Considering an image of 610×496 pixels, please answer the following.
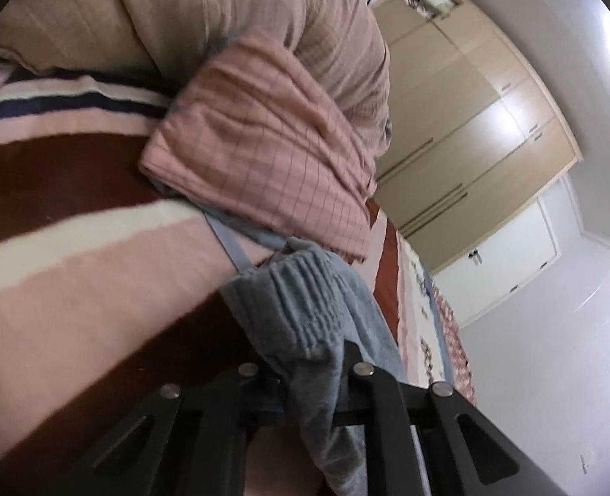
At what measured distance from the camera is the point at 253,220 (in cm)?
21.1

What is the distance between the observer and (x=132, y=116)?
0.178m

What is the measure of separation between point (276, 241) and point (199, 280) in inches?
3.87

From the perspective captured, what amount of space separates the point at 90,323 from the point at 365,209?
308 mm

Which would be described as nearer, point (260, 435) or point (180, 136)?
point (260, 435)

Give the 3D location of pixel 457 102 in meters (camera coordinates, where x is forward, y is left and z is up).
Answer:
(1.537, -1.193, 1.141)

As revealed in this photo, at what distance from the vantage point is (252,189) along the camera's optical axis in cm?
19.7

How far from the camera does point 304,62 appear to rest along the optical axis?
0.366 m

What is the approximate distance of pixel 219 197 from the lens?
19.0 centimetres

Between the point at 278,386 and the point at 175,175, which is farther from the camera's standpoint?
the point at 175,175

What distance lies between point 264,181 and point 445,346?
2.417ft

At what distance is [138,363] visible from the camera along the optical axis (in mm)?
92

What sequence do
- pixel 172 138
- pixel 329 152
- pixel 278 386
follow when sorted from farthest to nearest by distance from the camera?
pixel 329 152 > pixel 172 138 > pixel 278 386

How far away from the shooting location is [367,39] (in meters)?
0.398

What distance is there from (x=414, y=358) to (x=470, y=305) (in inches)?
110.26

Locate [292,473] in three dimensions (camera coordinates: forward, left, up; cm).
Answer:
(10.7, 0.7, -12.9)

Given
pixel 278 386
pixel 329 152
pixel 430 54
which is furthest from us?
pixel 430 54

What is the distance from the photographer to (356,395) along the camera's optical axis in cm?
7.4

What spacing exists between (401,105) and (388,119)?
108.2cm

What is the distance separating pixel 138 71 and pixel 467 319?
3.374m

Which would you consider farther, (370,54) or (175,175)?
(370,54)

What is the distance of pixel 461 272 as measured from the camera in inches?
96.96

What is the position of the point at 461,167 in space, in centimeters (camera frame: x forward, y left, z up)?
(169.1, -122.5, 63.2)
